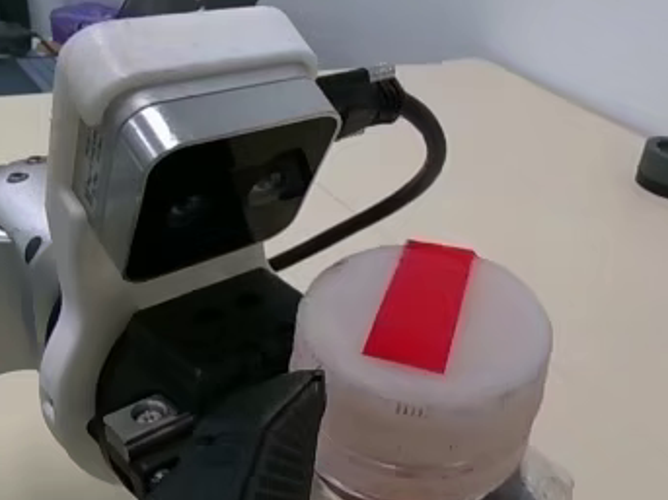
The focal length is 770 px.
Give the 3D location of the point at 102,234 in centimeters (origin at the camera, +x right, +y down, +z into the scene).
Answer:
(-4.5, -0.3, 15.9)

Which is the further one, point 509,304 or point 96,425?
point 96,425

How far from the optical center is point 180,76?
0.467 ft

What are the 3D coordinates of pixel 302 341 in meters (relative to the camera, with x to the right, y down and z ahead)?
(-0.005, 0.015, 0.124)

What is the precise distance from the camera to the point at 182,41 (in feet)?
0.479

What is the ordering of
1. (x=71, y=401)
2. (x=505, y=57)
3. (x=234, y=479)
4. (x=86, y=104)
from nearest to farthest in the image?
1. (x=234, y=479)
2. (x=86, y=104)
3. (x=71, y=401)
4. (x=505, y=57)

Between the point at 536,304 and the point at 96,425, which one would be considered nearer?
the point at 536,304

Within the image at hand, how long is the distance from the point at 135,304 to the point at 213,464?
0.107 meters

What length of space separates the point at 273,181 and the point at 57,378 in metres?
0.068

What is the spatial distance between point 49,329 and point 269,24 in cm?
10.5

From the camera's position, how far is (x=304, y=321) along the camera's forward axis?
0.412 ft

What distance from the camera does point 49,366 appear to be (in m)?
0.181

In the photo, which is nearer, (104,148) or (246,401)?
(246,401)

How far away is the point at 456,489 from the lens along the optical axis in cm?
11.5

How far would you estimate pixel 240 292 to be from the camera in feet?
0.617

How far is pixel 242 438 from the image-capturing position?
78 millimetres

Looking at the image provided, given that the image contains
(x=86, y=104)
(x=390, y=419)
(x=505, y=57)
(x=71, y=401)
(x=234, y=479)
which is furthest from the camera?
(x=505, y=57)

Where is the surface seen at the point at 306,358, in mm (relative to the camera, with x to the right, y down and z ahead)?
(-4, 17, 122)

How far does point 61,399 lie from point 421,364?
0.337 ft

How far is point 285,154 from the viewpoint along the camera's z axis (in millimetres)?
155

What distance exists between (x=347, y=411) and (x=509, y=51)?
853 mm

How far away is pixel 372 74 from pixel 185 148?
0.207 feet

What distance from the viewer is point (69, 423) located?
7.25 inches
